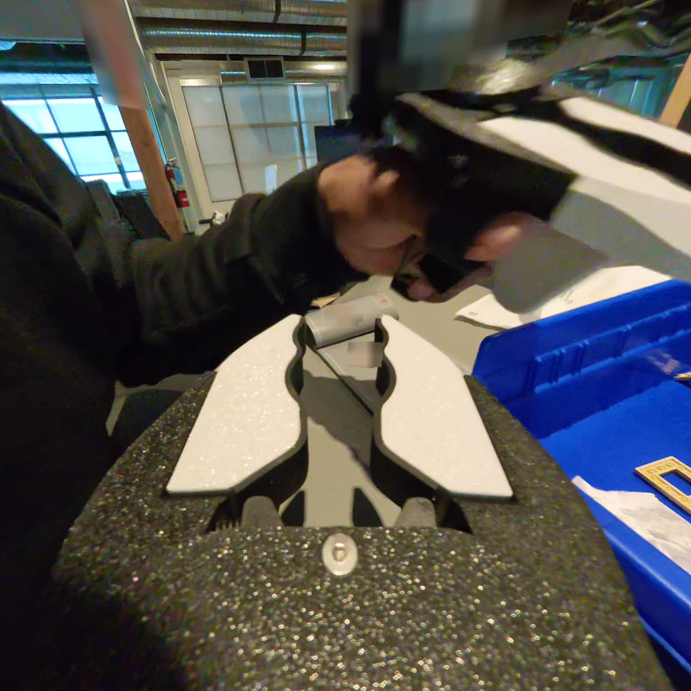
**How much distance separates the camera from pixel (689, 241)?
(A) 0.363 m
(B) 0.041 m
(C) 0.175 m
(D) 0.085 m**
(D)

**Which is farther from the spot the photo was taken from, pixel (275, 426) or pixel (366, 248)?
(A) pixel (275, 426)
(B) pixel (366, 248)**
(B)

**Which of these two is further from the camera: pixel (36, 387), pixel (500, 436)?
(A) pixel (36, 387)
(B) pixel (500, 436)**
(A)

**What's the range from the camera to pixel (485, 345)?
(A) 0.362 m
(B) 0.698 m
(C) 0.187 m
(D) 1.348 m**
(C)

**Pixel (242, 371) — depth?
(A) 0.093 m
(B) 0.820 m
(C) 0.192 m
(D) 0.397 m**
(A)

**From pixel (366, 248), how far is pixel (242, 371)?
(A) 0.205 m
(B) 0.117 m**
(B)

**What distance is there between pixel (275, 426) and pixel (36, 387)?
(A) 0.187 m
(B) 0.393 m
(C) 0.089 m
(D) 0.042 m**
(A)

